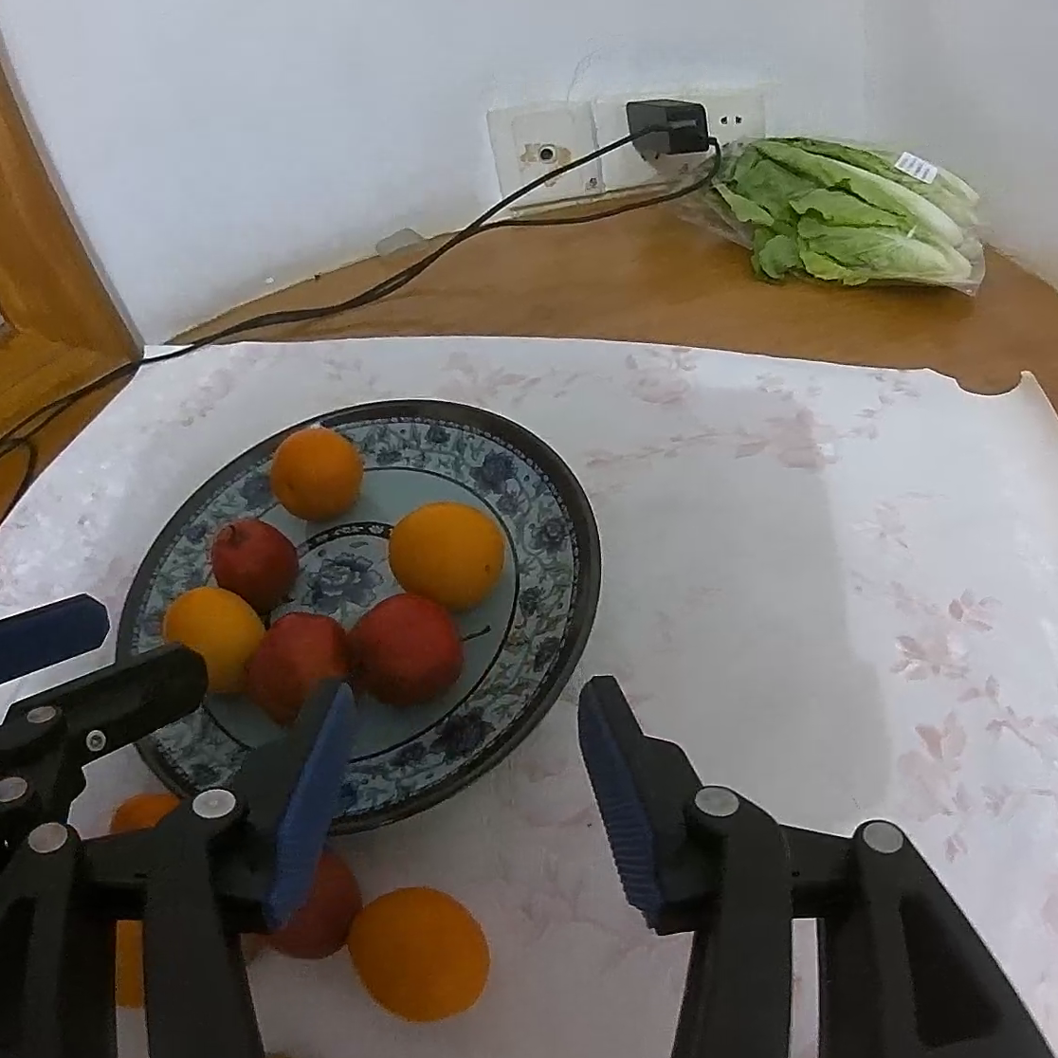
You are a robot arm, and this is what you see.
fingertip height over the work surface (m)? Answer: 0.038
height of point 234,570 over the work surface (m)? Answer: 0.031
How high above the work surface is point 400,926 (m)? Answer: 0.025
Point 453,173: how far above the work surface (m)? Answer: 0.051
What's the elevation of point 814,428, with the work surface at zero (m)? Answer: 0.000
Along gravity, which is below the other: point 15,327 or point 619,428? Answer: point 619,428
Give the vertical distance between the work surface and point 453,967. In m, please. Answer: 0.024
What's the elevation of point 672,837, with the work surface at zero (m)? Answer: 0.072
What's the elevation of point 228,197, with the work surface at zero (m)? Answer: 0.095
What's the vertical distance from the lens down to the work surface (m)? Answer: 0.157
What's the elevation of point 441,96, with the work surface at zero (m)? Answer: 0.118
